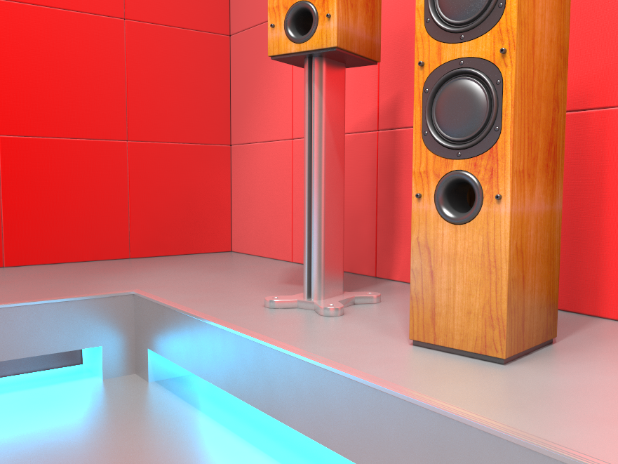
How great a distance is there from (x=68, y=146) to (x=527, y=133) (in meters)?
1.92

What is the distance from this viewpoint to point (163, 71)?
269 cm

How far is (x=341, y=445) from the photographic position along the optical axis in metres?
1.08

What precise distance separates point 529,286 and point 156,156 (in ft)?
6.29

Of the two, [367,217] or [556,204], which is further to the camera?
[367,217]

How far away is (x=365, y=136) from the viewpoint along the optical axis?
85.3 inches

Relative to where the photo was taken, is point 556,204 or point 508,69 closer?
point 508,69

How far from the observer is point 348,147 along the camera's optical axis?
224cm

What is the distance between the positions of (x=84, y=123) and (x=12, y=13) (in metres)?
0.47

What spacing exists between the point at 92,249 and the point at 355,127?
1.20 metres

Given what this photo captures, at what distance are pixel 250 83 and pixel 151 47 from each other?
45cm

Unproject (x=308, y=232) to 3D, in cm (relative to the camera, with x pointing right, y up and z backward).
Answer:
(0, 0, -160)

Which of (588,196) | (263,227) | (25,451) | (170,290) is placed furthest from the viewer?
(263,227)

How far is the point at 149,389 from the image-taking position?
1.72m

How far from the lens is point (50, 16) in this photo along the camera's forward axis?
2.40 metres

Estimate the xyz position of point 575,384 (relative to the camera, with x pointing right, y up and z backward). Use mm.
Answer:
(430, -246, -1012)

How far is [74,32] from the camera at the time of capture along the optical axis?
96.8 inches

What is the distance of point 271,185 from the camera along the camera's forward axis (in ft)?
8.68

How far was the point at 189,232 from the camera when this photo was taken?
2811 mm

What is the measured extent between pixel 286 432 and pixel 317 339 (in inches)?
11.3

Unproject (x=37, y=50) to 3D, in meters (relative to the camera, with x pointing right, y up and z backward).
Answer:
(-1.04, 0.70, -2.38)

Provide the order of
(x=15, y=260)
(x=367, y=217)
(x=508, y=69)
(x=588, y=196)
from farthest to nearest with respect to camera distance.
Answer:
(x=15, y=260) > (x=367, y=217) > (x=588, y=196) > (x=508, y=69)

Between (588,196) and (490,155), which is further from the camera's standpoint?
(588,196)
